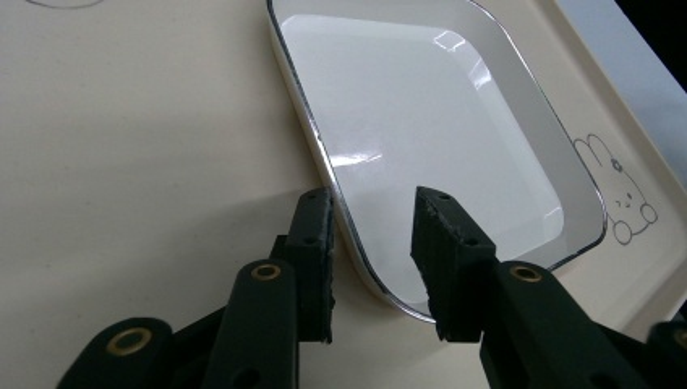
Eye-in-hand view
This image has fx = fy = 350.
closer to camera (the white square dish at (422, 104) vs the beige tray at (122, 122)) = The beige tray
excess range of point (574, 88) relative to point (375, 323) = 5.6 inches
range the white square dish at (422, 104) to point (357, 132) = 1.9 inches
